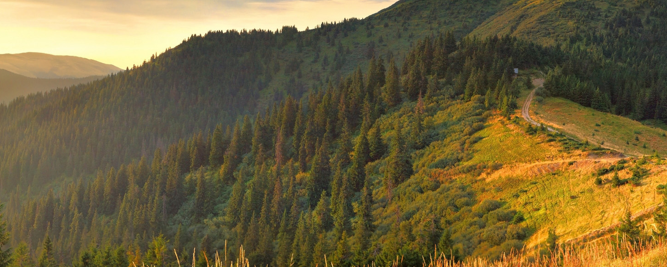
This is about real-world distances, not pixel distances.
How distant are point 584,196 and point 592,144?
1561cm

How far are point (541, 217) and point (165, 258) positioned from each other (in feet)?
144

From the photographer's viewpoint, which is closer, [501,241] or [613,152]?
[501,241]

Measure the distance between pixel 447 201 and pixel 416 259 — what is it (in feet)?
122

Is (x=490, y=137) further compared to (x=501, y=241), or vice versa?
(x=490, y=137)

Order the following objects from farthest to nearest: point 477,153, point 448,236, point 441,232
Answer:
1. point 477,153
2. point 441,232
3. point 448,236

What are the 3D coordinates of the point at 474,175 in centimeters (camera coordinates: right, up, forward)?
(1565, -479, 6312)

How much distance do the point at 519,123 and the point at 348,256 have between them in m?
26.7

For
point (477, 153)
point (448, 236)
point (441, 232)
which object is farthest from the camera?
point (477, 153)

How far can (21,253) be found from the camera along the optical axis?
176ft

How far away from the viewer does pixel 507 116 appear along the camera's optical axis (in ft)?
239

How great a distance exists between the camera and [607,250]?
37.8ft

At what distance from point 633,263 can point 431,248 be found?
34.1 meters

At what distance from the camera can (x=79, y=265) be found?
200ft

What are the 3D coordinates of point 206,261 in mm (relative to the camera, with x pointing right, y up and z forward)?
(-2764, -2755, 10844)

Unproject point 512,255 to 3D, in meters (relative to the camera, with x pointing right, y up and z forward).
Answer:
(3.26, -2.29, 10.47)

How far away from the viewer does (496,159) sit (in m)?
63.6

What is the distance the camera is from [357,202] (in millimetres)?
77479

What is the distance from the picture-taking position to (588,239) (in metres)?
36.1

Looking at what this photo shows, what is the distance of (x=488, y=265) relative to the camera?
12.5m

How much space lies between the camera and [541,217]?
47.2 meters

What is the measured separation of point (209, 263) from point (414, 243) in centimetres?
3978

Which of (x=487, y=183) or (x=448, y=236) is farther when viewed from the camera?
(x=487, y=183)
